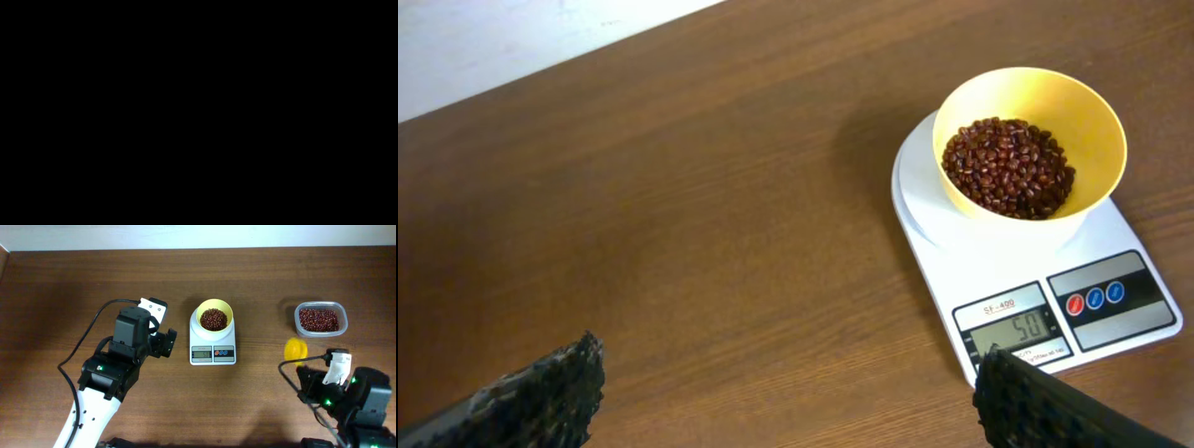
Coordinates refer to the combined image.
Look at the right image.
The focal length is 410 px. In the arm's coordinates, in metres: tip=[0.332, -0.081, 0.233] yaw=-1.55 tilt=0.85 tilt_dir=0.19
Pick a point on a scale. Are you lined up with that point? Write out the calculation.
Scale: at (1132, 312)
Spot straight below the gripper: (853, 381)
Error right in the image ≈ 0.200 m
Error up in the image ≈ 0.045 m
Image right, in the arm's axes = (cos(yaw), sin(yaw)) = (cos(-1.55), sin(-1.55)) = (0.021, -1.000)
Image up, in the arm's axes = (-sin(yaw), cos(yaw)) = (1.000, 0.021)
Move = error right × image right + error up × image up = 0.200 × (0.021, -1.000) + 0.045 × (1.000, 0.021) = (0.049, -0.199) m
Target = tip + move = (0.332, -0.081) + (0.049, -0.199) = (0.381, -0.280) m
Length of the move = √(0.049² + (-0.199)²) = 0.205 m
Lined up (within 0.02 m)? 0.205 ≥ 0.02, so no
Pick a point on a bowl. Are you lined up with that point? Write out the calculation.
Bowl: at (1095, 138)
Spot straight below the gripper: (853, 381)
Error right in the image ≈ 0.179 m
Error up in the image ≈ 0.156 m
Image right, in the arm's axes = (cos(yaw), sin(yaw)) = (cos(-1.55), sin(-1.55)) = (0.021, -1.000)
Image up, in the arm's axes = (-sin(yaw), cos(yaw)) = (1.000, 0.021)
Move = error right × image right + error up × image up = 0.179 × (0.021, -1.000) + 0.156 × (1.000, 0.021) = (0.160, -0.176) m
Target = tip + move = (0.332, -0.081) + (0.160, -0.176) = (0.492, -0.257) m
Length of the move = √(0.160² + (-0.176)²) = 0.238 m
Lined up (within 0.02 m)? 0.238 ≥ 0.02, so no
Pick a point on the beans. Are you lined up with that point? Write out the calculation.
Beans: at (1008, 169)
Spot straight below the gripper: (853, 381)
Error right in the image ≈ 0.124 m
Error up in the image ≈ 0.146 m
Image right, in the arm's axes = (cos(yaw), sin(yaw)) = (cos(-1.55), sin(-1.55)) = (0.021, -1.000)
Image up, in the arm's axes = (-sin(yaw), cos(yaw)) = (1.000, 0.021)
Move = error right × image right + error up × image up = 0.124 × (0.021, -1.000) + 0.146 × (1.000, 0.021) = (0.149, -0.121) m
Target = tip + move = (0.332, -0.081) + (0.149, -0.121) = (0.481, -0.202) m
Length of the move = √(0.149² + (-0.121)²) = 0.192 m
Lined up (within 0.02 m)? 0.192 ≥ 0.02, so no
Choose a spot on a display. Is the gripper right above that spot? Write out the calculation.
Display: at (1014, 325)
Spot straight below the gripper: (853, 381)
Error right in the image ≈ 0.119 m
Error up in the image ≈ 0.037 m
Image right, in the arm's axes = (cos(yaw), sin(yaw)) = (cos(-1.55), sin(-1.55)) = (0.021, -1.000)
Image up, in the arm's axes = (-sin(yaw), cos(yaw)) = (1.000, 0.021)
Move = error right × image right + error up × image up = 0.119 × (0.021, -1.000) + 0.037 × (1.000, 0.021) = (0.039, -0.118) m
Target = tip + move = (0.332, -0.081) + (0.039, -0.118) = (0.371, -0.199) m
Length of the move = √(0.039² + (-0.118)²) = 0.124 m
Lined up (within 0.02 m)? 0.124 ≥ 0.02, so no
